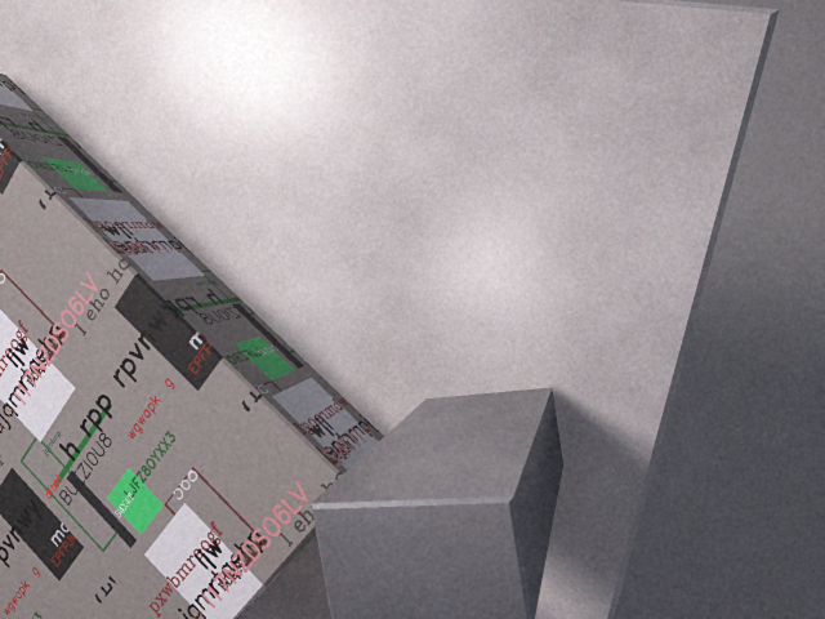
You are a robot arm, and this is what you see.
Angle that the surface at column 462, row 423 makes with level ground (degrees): 90
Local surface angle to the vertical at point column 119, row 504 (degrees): 90
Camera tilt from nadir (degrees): 19
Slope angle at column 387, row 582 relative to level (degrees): 0
